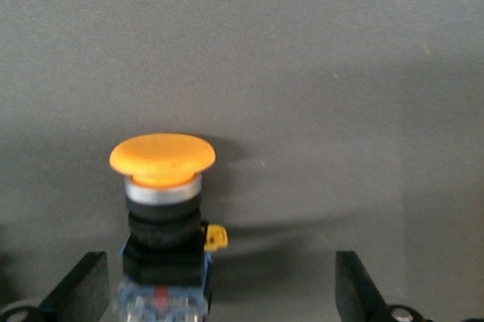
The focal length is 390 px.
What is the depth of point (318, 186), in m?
0.171
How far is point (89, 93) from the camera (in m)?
0.162
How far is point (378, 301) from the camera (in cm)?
11.4
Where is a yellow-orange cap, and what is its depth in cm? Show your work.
Pixel: (159, 161)
Endpoints: (109, 161), (214, 161)
Size in pixels = 214 − 109 = 105 px
Actual size ≈ 4.0 cm
Depth = focal length × actual size / size in pixels = 390 × 4.0 / 105 = 14.9 cm
